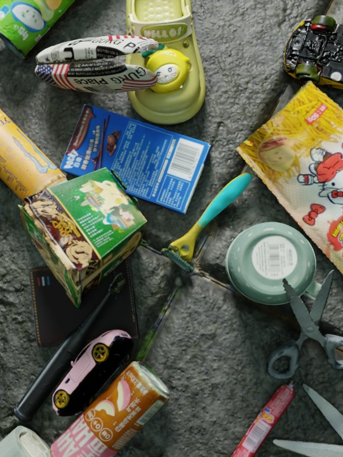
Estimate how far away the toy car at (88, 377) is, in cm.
65.6
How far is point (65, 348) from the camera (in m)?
0.649
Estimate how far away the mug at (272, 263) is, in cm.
60.1
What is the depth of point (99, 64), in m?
0.614
